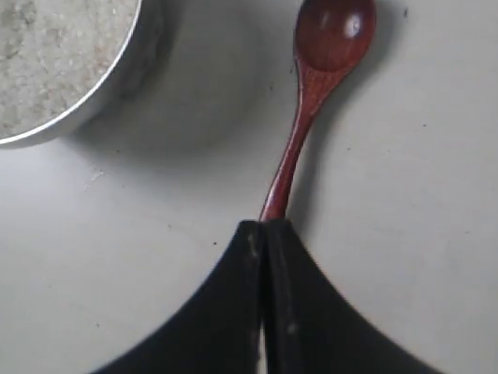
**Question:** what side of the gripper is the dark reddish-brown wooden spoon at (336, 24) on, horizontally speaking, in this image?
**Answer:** right

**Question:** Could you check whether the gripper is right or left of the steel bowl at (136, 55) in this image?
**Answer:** right

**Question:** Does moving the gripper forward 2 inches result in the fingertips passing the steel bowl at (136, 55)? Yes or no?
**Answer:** No.

